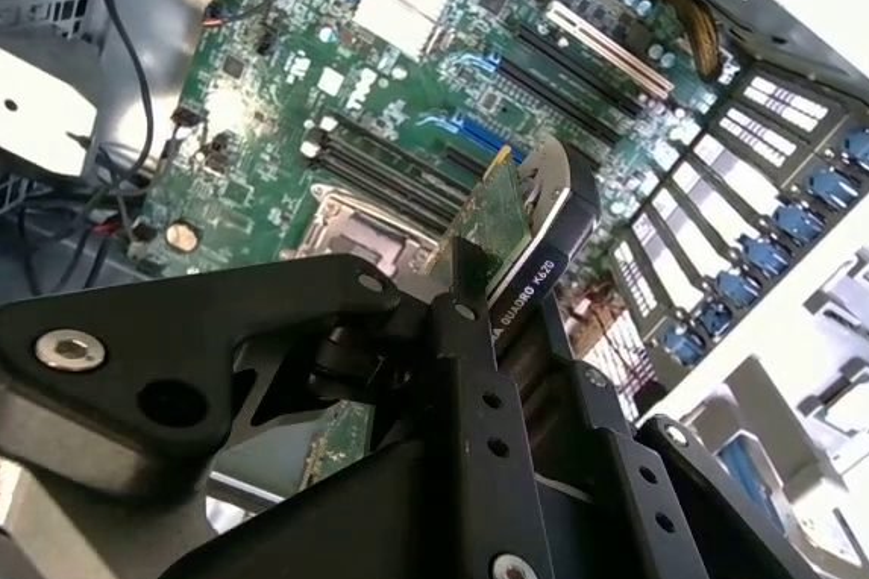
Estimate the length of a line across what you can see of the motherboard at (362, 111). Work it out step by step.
True size: about 32.2 cm
Edges: (179, 109), (701, 116)
Size in pixels = sqrt((701 - 179)^2 + (116 - 109)^2) = 522 px
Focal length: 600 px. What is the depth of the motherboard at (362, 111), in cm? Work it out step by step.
Depth = focal length * true size / size in pixels = 600 * 32.2 / 522 = 37.0 cm
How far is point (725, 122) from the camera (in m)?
0.353
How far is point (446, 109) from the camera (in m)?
0.367
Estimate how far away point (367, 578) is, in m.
0.064
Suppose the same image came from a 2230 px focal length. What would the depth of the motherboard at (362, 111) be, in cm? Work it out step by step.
Depth = focal length * true size / size in pixels = 2230 * 32.2 / 522 = 137.6 cm
